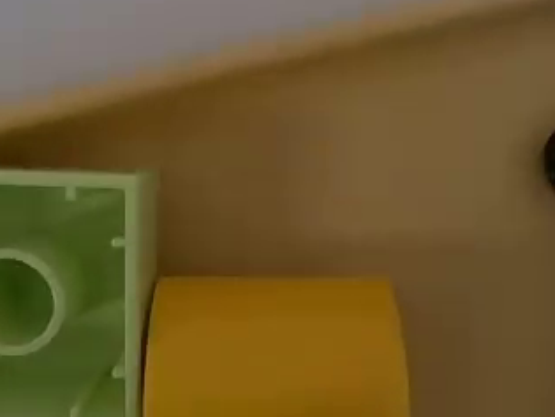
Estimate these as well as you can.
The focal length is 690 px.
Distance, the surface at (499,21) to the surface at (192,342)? about 2.5 inches
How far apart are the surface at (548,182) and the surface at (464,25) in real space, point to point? about 1.0 inches
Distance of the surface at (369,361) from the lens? about 3.2 inches
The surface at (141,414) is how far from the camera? about 3.2 inches
